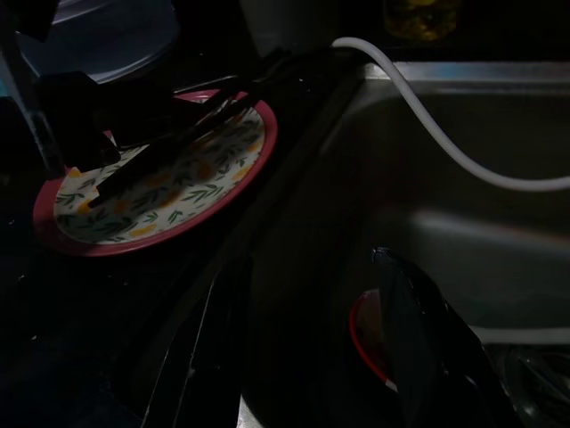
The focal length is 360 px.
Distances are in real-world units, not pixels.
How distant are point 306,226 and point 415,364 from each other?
10.30 inches

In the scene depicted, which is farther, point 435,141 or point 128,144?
point 435,141

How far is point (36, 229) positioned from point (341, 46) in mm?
349

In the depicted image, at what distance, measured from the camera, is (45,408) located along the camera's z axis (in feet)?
0.62

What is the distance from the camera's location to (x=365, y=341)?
13.19 inches

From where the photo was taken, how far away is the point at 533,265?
39.9 cm

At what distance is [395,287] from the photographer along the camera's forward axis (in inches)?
3.71

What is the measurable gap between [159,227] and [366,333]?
22.0 centimetres

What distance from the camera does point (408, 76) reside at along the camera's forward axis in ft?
1.24

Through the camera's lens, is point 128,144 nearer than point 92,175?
Yes

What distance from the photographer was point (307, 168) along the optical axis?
1.082 feet

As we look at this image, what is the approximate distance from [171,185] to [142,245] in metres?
0.07

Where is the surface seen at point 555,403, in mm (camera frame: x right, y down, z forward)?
(247, 179, 326)

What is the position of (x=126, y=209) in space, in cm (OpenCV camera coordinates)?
(-12.8, 0.2, 29.0)

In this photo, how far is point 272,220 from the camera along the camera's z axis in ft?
0.97

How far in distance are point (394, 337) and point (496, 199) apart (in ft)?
1.26

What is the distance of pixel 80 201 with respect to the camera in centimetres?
31.1

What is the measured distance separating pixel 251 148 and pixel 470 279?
0.30 metres

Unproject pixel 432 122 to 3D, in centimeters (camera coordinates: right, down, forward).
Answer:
(14.8, -8.4, 35.7)

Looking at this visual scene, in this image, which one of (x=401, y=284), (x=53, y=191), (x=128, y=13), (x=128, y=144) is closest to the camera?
(x=401, y=284)

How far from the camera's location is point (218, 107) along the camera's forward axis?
349 mm

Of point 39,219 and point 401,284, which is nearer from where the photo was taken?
point 401,284

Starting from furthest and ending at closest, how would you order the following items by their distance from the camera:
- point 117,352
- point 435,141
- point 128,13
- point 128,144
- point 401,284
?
point 128,13
point 435,141
point 128,144
point 117,352
point 401,284
